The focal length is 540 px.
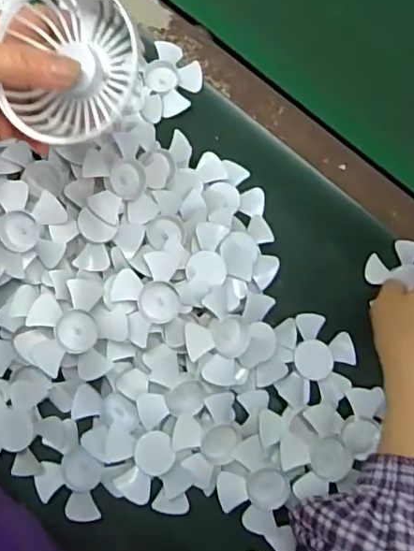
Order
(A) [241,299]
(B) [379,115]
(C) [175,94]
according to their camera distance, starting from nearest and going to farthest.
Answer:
(A) [241,299] → (C) [175,94] → (B) [379,115]

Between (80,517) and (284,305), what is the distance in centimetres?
22.6

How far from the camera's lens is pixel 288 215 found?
0.473m

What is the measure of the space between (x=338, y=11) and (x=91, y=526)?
0.534 metres

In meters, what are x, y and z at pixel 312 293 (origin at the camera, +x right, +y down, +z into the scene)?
(0.087, 0.013, 0.467)

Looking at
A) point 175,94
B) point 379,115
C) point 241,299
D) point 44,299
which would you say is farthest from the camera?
point 379,115

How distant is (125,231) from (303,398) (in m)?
0.193

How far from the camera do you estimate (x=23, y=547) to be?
292 mm

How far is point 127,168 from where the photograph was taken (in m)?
0.414

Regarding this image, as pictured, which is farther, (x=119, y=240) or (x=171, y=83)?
(x=171, y=83)

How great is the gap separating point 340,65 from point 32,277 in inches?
14.93

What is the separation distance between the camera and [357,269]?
1.564ft

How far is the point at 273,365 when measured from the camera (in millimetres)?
450

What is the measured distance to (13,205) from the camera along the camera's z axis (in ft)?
1.278

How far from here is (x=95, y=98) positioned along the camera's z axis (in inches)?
12.29

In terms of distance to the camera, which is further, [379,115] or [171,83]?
[379,115]

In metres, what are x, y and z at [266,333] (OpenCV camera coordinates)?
(0.045, 0.044, 0.438)

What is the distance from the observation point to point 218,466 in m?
0.427

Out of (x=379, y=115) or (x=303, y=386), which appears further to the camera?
(x=379, y=115)

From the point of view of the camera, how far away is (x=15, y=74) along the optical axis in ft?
0.907

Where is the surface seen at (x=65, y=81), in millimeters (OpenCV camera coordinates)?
(-79, -109, 289)

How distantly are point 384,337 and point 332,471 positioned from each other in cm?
11.4

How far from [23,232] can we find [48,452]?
17.0cm
